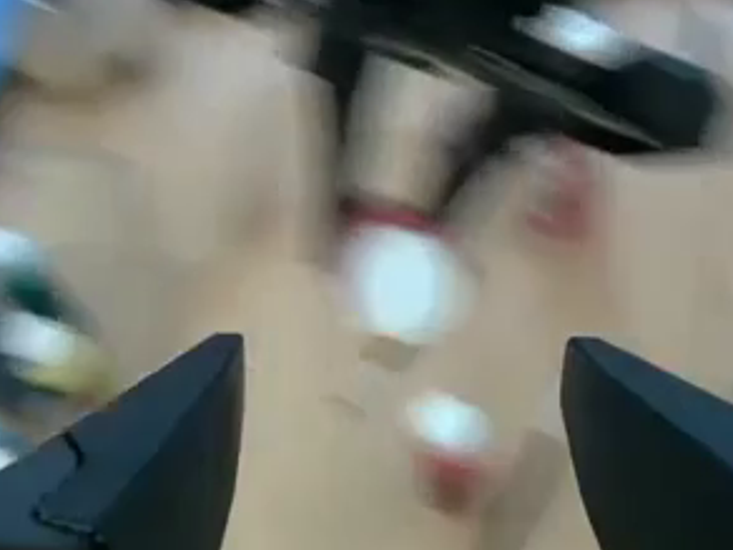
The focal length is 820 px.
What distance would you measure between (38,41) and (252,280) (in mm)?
306

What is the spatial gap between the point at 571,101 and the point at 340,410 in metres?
0.289

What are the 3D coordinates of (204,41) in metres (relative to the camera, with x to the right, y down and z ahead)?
(-0.135, -0.195, 0.661)

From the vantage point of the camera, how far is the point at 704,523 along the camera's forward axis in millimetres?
76

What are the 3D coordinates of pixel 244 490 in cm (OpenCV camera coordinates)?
(-7.1, 12.4, 47.4)

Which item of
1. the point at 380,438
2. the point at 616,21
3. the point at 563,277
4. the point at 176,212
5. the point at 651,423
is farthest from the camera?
the point at 616,21

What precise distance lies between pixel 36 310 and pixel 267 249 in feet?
0.520

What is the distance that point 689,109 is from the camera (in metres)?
0.253

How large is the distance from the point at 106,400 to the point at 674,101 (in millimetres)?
386

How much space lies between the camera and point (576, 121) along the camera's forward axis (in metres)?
0.259

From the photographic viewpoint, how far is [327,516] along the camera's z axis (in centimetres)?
46.5

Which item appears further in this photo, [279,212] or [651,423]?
[279,212]

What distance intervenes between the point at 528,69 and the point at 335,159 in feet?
0.221

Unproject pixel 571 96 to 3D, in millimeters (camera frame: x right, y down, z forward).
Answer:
(63, -56, 253)

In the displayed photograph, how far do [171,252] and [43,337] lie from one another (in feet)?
0.406

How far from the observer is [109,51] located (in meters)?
0.648

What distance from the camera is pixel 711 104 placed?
0.831ft

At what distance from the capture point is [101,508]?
0.201 feet

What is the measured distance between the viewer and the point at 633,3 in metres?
0.655

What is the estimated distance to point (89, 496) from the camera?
0.207ft

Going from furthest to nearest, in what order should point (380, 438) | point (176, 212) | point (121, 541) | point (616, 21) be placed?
point (616, 21) → point (176, 212) → point (380, 438) → point (121, 541)

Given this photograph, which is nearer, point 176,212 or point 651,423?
point 651,423
